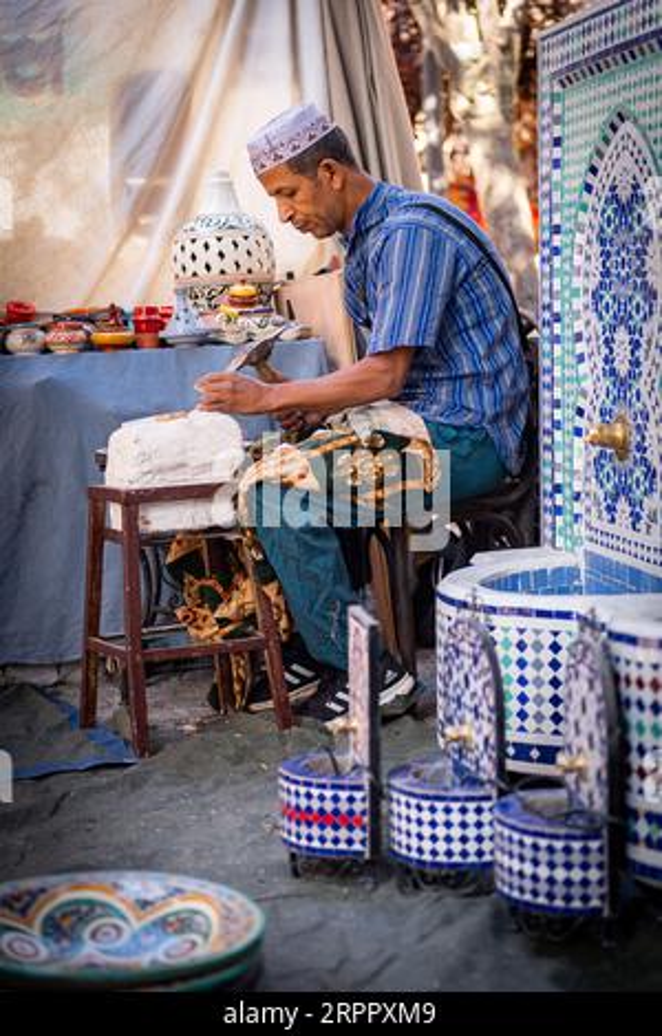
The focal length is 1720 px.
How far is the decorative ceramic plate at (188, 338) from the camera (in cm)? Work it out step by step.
Opposite edges: (162, 340), (209, 337)
Real size ≈ 16.9 cm
Apparent size = √((209 − 162)² + (340 − 337)²) = 47 px
Distance = focal length × real size ÷ apparent size = 1720 × 16.9 ÷ 47 = 618.5 cm
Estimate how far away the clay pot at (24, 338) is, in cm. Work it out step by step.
Opposite edges: (4, 339), (45, 339)
Real size ≈ 14.4 cm
Apparent size = 45 − 4 = 41 px
Distance = focal length × real size ÷ apparent size = 1720 × 14.4 ÷ 41 = 604.1 cm
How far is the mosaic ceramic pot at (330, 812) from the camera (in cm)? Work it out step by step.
Opposite edges: (324, 750), (324, 859)
Real size ≈ 23.5 cm
Apparent size = 859 − 750 = 109 px
Distance = focal length × real size ÷ apparent size = 1720 × 23.5 ÷ 109 = 370.8 cm
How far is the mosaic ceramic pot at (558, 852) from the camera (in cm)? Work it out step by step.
Opposite edges: (555, 787), (555, 916)
Real size ≈ 24.6 cm
Apparent size = 916 − 787 = 129 px
Distance = focal length × real size ÷ apparent size = 1720 × 24.6 ÷ 129 = 328.0 cm
